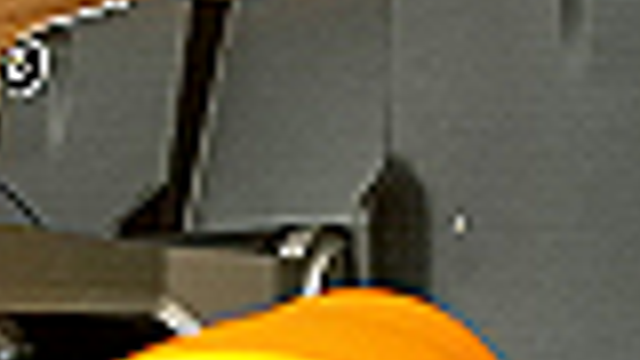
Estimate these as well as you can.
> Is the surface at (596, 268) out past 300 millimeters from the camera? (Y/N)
Y
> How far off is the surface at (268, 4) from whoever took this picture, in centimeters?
Estimated at 63.4 centimeters.
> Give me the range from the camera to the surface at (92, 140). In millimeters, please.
About 640 millimeters.
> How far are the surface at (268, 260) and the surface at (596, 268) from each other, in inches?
Straight line: 7.7 inches.
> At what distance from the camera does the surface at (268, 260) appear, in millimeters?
437 millimeters, roughly.
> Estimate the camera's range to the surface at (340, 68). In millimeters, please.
Roughly 571 millimeters from the viewpoint.
